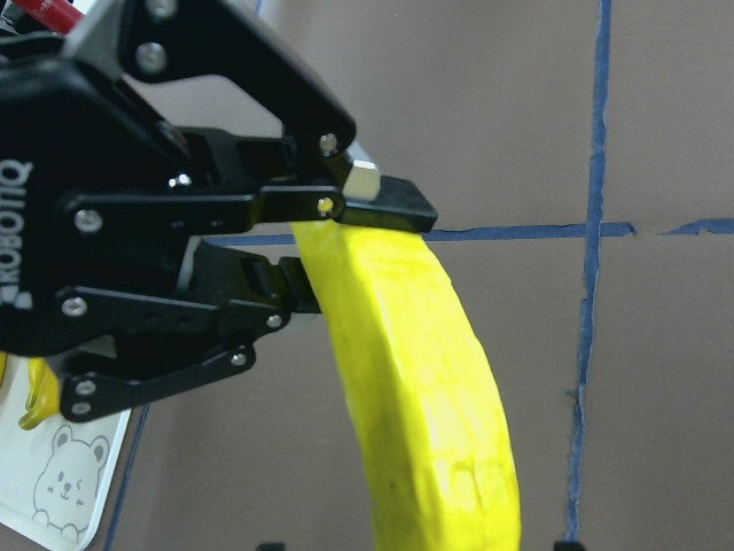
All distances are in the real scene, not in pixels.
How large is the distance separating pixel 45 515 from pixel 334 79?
535 millimetres

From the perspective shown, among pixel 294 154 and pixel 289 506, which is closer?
pixel 294 154

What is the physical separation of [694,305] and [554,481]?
133mm

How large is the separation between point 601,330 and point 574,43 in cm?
22.7

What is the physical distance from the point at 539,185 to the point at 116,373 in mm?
321

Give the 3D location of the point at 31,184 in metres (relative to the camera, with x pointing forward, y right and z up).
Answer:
(0.112, -0.071, 0.019)

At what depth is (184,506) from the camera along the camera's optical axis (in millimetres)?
456

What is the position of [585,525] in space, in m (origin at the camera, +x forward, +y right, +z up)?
(0.304, 0.125, -0.144)

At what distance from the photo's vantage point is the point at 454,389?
12.5cm

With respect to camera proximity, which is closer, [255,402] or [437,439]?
[437,439]

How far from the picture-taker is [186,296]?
14.4cm

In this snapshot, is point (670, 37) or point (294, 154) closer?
point (294, 154)

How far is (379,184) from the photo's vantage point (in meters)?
0.15

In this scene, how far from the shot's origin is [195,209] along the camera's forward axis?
0.421 ft

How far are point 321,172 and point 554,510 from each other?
269mm

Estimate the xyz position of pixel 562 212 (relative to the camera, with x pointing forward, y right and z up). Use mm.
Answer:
(370, 136, 42)

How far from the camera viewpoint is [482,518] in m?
0.11

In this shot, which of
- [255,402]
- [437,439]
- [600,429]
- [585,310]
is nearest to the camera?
[437,439]

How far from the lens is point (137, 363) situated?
15.2cm

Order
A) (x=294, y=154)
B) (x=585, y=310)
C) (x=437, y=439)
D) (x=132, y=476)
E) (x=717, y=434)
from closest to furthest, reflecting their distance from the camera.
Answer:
1. (x=437, y=439)
2. (x=294, y=154)
3. (x=717, y=434)
4. (x=585, y=310)
5. (x=132, y=476)

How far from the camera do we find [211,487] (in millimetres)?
448

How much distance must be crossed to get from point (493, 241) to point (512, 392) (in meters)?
0.11

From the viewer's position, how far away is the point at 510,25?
0.45m
